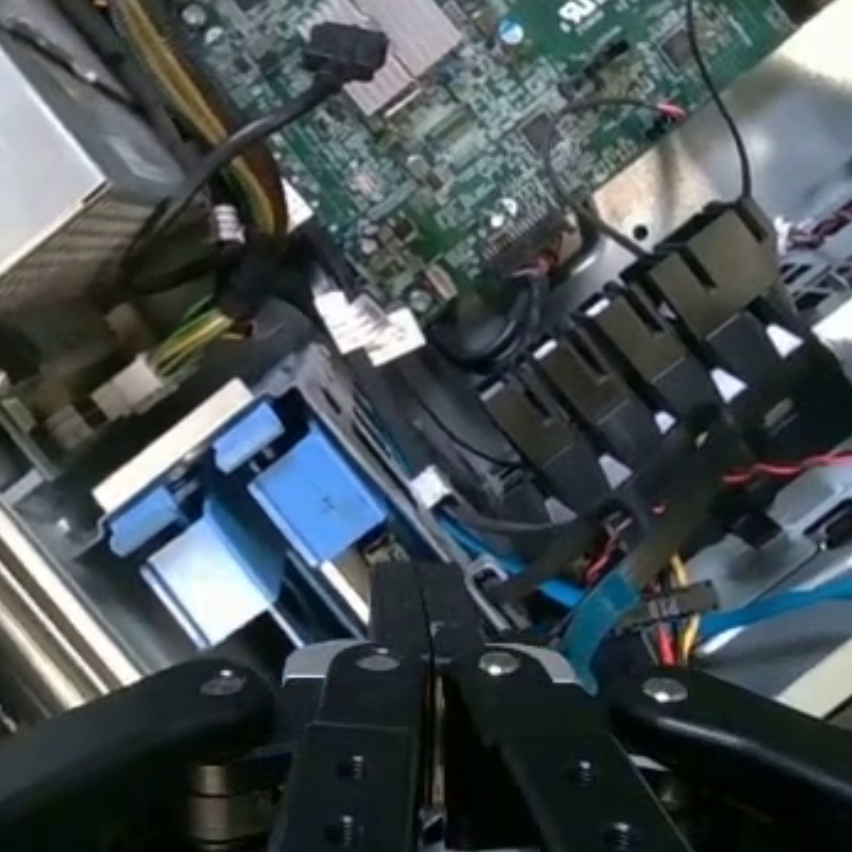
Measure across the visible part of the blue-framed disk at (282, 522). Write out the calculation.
Actual span ≈ 5.7 cm
Edges: (175, 618), (357, 457)
Span in pixels = sqrt((357 - 175)^2 + (618 - 457)^2) = 243 px
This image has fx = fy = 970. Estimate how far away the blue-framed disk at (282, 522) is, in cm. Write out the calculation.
Distance = focal length * actual span / span in pixels = 970 * 5.7 / 243 = 22.8 cm
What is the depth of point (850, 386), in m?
0.278
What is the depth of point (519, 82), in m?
0.356
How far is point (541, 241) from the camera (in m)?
0.356
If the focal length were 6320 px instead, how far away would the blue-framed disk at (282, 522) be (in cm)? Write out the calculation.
Distance = focal length * actual span / span in pixels = 6320 * 5.7 / 243 = 148.2 cm
